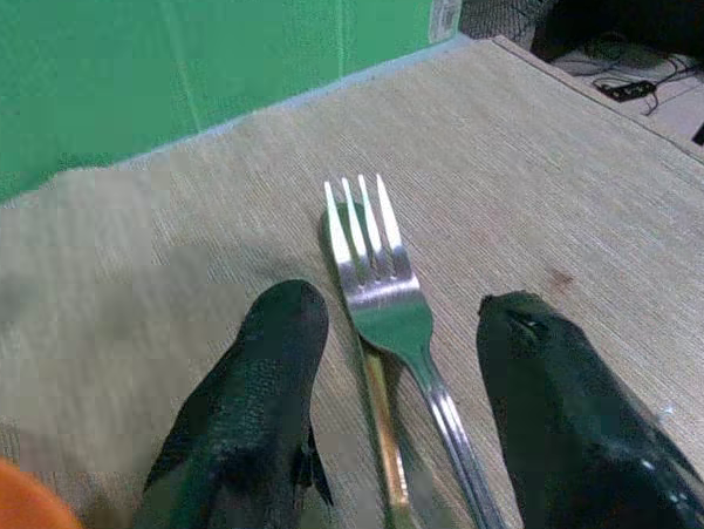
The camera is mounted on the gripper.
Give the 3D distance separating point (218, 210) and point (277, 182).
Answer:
1.2 in.
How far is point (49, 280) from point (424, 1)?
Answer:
9.1 in.
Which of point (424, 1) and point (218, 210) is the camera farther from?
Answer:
Point (424, 1).
